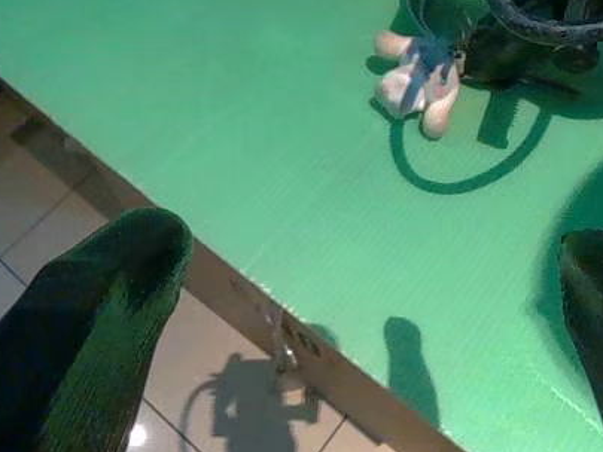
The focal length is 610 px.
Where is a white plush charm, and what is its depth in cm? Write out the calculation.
Location: (422, 84)
Edge pixels: (381, 79), (457, 91)
Apparent span = √((457 - 381)² + (91 - 79)²) = 77 px
Actual span ≈ 3.4 cm
Distance from the camera = focal length · actual span / apparent span = 610 · 3.4 / 77 = 26.9 cm
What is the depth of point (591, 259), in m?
0.092
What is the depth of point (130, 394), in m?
0.083
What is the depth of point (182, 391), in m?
0.733
